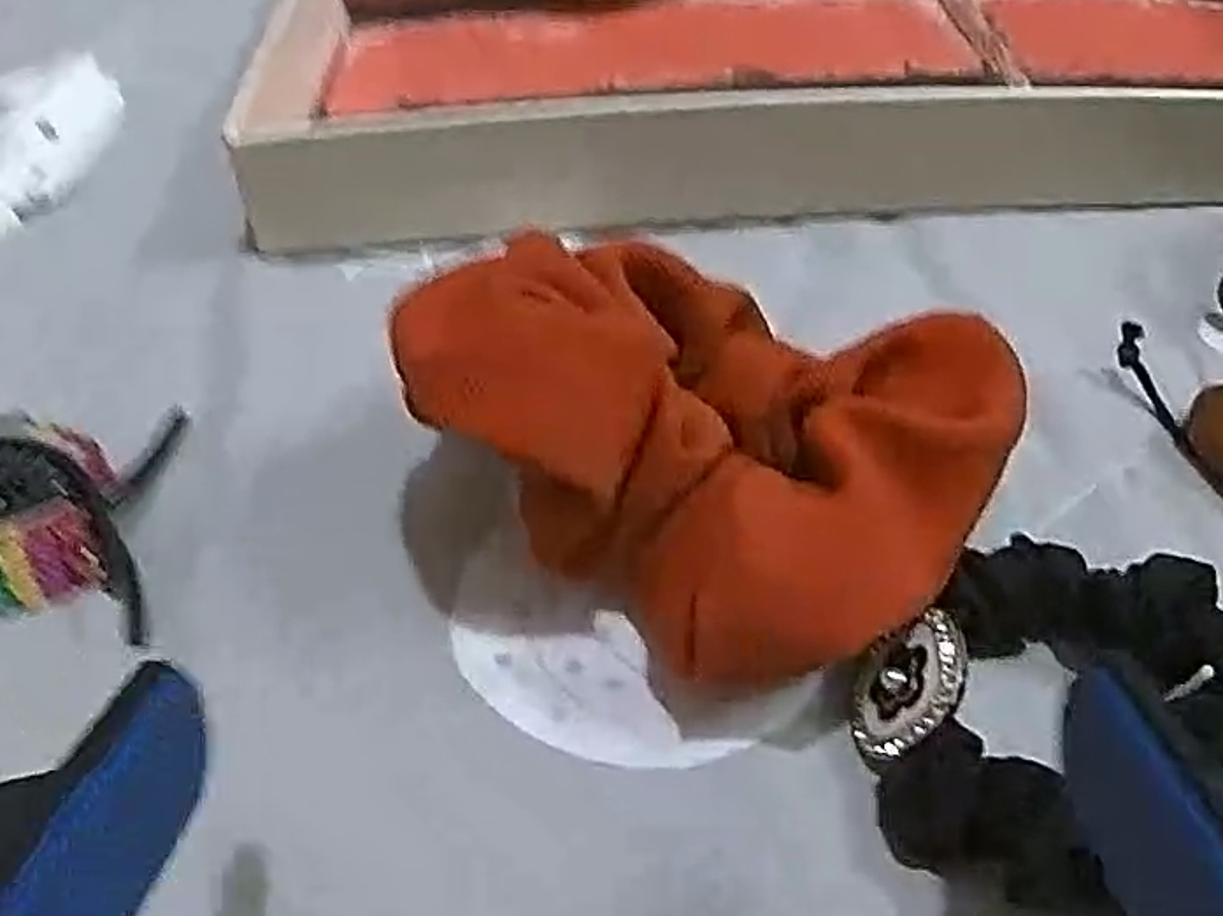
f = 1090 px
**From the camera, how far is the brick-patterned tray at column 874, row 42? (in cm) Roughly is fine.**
Looks like 31 cm.

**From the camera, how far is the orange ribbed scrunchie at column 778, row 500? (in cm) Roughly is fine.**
Looks like 15 cm.

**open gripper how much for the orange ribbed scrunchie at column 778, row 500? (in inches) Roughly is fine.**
Just about 3 in.

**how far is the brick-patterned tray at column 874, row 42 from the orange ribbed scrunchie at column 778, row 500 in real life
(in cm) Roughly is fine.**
Approximately 21 cm.

